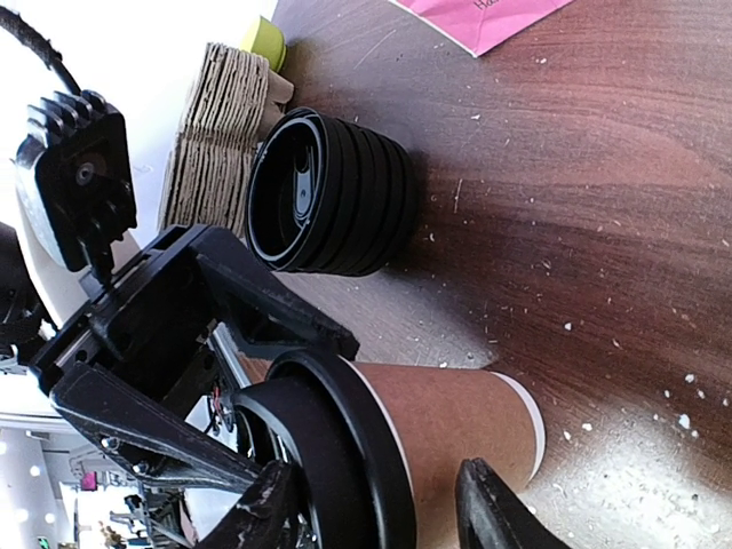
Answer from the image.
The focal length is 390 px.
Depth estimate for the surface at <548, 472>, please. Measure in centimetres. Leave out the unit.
13.9
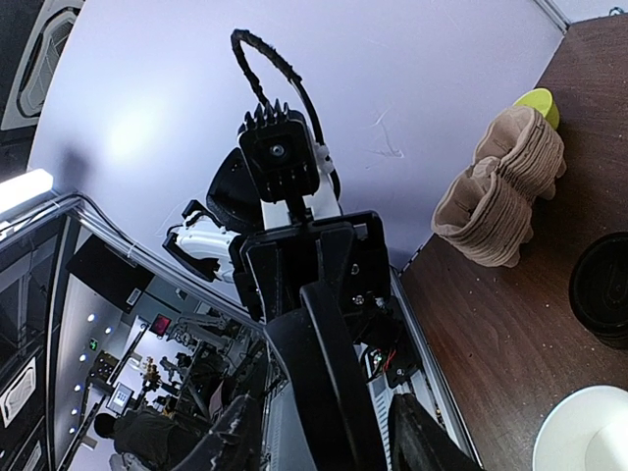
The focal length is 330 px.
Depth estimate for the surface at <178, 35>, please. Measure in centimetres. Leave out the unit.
54.2
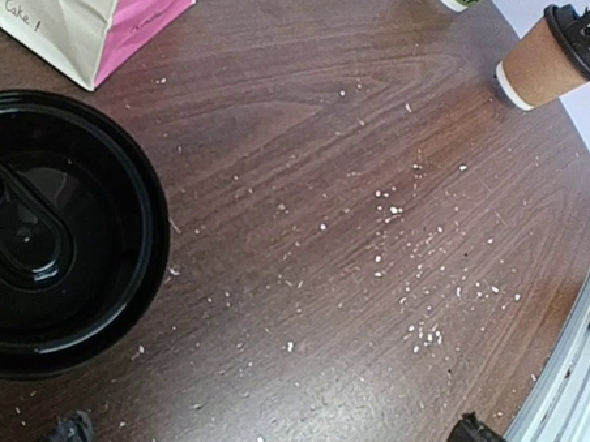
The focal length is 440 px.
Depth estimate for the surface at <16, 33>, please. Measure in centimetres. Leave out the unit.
19.0
